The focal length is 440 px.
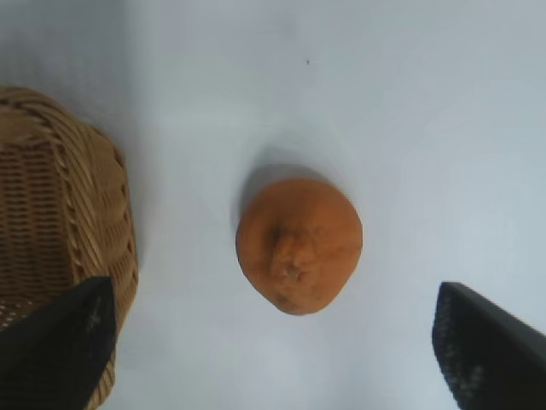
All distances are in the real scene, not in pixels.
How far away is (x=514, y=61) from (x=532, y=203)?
0.090 m

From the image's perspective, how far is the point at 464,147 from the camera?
11.08 inches

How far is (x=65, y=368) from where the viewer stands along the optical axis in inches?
3.74

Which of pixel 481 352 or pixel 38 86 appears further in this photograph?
pixel 38 86

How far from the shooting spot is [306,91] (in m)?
0.290

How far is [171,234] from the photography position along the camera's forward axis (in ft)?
1.051

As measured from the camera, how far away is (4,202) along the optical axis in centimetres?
33.3

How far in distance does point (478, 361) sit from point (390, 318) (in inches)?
8.51

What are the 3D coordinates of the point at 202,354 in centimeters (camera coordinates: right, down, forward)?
(-5.6, 12.0, 33.4)

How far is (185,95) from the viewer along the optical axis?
0.990 ft

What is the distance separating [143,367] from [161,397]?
0.028 m

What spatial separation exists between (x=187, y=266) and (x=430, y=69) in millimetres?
214

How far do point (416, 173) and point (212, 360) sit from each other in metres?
0.204

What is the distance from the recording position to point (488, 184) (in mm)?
283

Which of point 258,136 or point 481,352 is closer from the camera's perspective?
point 481,352

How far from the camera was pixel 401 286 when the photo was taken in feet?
0.994

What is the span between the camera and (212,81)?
0.298 metres

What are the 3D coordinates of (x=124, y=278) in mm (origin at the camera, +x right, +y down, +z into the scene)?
(-93, 51, 272)

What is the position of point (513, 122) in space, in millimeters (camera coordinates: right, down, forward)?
(148, -45, 275)

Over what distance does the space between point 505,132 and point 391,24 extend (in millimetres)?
99

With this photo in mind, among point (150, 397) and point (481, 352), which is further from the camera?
point (150, 397)
